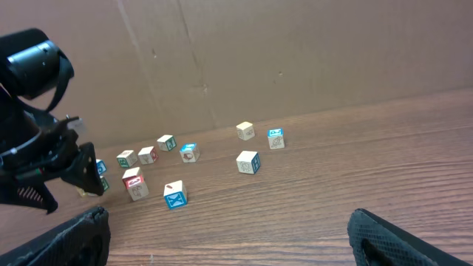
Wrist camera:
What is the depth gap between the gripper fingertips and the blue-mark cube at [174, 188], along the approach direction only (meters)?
About 0.250 meters, forward only.
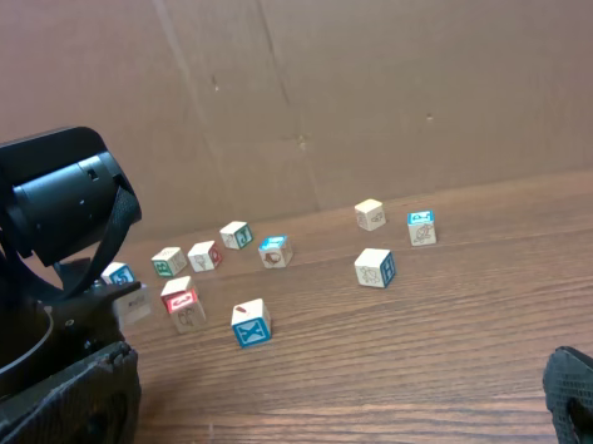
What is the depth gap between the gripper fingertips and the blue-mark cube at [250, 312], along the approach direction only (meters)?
About 0.250 meters, forward only.
